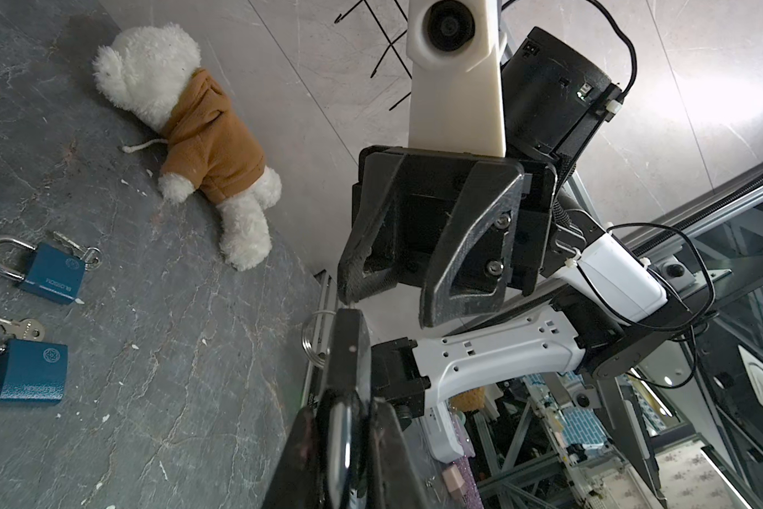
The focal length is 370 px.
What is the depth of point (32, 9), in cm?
42.5
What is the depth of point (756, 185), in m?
0.642
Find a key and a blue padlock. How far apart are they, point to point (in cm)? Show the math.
Key: pixel (28, 330), depth ≈ 25.8 cm
Blue padlock: pixel (32, 363), depth ≈ 23.8 cm
Difference in the image plane ≈ 2.4 cm
Depth difference = 25.8 − 23.8 = 2.0 cm
Straight-line distance = √(difference in the image plane² + depth difference²) = √(2.4² + 2.0²) = 3.1 cm
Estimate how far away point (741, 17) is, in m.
0.573
